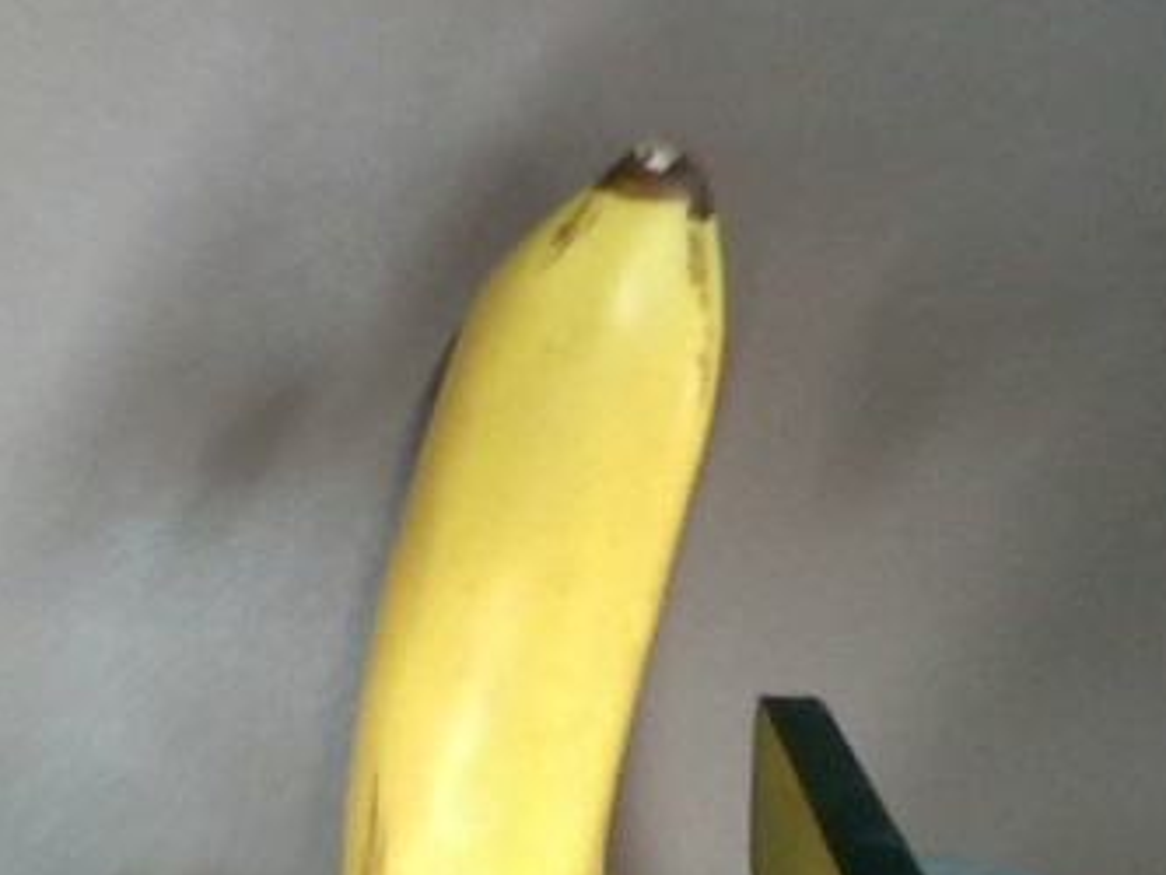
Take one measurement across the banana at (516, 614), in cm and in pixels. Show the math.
Actual size ≈ 3.6 cm
Edge pixels: (383, 601), (652, 628)
Apparent size = √((652 - 383)² + (628 - 601)²) = 270 px
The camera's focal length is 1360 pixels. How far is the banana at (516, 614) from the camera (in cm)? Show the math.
Distance from the camera = focal length × actual size / apparent size = 1360 × 3.6 / 270 = 18.1 cm
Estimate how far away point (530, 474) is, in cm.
17.4
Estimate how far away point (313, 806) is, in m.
0.22
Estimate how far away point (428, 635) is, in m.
0.18
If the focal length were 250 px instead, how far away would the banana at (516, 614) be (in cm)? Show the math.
Distance from the camera = focal length × actual size / apparent size = 250 × 3.6 / 270 = 3.3 cm
